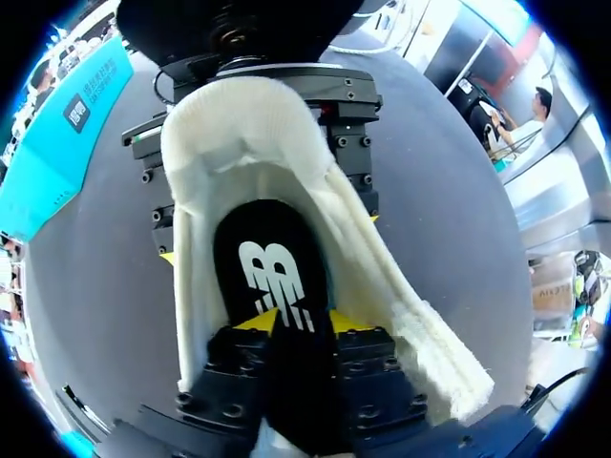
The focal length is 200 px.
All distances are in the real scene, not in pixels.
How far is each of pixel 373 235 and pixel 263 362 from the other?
0.062 m

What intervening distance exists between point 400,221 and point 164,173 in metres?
0.179

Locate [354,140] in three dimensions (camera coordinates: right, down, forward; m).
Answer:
(0.026, -0.047, 0.092)

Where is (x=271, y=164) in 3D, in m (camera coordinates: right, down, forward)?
(-0.011, -0.024, 0.067)

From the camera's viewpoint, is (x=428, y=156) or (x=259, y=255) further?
(x=428, y=156)

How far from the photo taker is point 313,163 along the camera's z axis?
0.192ft

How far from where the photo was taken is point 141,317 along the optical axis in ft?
0.392

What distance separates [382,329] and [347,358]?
2.2cm

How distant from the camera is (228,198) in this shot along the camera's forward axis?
7.7 cm

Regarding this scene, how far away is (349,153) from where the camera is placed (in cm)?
9.3

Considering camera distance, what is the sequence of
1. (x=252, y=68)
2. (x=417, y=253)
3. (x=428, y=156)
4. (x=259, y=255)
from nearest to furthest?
(x=252, y=68) → (x=259, y=255) → (x=417, y=253) → (x=428, y=156)

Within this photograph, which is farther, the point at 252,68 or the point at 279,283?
the point at 279,283

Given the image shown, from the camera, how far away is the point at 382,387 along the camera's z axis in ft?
0.154

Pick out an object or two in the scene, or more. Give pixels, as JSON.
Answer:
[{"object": "black insole", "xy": [272, 272]}]

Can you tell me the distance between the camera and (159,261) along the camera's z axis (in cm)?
13.5

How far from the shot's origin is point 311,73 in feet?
0.217

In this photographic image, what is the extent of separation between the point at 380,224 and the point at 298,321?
0.108 m

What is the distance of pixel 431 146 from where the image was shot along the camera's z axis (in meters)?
0.205
